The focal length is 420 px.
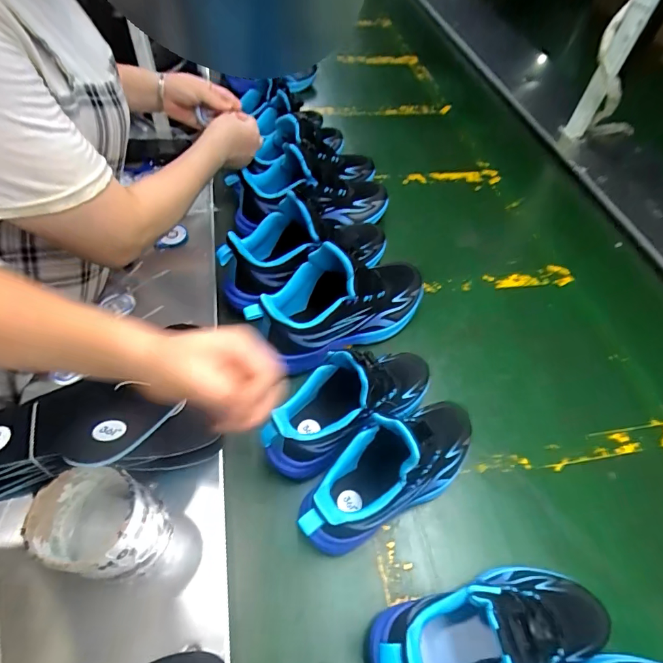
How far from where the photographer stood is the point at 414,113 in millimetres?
1133

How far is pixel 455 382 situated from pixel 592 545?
24.3 cm

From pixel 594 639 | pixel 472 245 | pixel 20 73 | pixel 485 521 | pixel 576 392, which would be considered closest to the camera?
pixel 20 73

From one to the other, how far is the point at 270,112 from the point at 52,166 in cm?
58.8

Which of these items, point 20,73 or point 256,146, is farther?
point 256,146

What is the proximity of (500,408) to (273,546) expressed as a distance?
34.9cm

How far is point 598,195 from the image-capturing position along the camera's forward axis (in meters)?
0.886

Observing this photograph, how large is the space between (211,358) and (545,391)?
520mm

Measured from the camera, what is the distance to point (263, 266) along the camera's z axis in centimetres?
56.7

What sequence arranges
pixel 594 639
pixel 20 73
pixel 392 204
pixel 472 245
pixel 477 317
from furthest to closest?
pixel 392 204 → pixel 472 245 → pixel 477 317 → pixel 594 639 → pixel 20 73

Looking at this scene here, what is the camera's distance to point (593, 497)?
0.511 metres

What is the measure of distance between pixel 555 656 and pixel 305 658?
8.79 inches

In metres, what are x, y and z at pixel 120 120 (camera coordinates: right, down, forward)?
(-0.228, -0.227, 0.447)

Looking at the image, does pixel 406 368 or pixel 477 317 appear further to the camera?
pixel 477 317

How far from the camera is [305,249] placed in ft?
1.873

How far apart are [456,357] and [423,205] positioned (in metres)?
0.453

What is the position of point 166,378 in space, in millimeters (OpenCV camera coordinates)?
(-109, 31, 275)

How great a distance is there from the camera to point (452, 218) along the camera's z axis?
95.8cm

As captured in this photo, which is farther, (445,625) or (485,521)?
(485,521)

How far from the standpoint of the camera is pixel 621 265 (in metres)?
0.819

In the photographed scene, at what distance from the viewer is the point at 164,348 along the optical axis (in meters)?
0.271

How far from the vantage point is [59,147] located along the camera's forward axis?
0.345 m

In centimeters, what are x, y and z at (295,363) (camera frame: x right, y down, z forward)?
(-4.8, 4.3, 55.8)
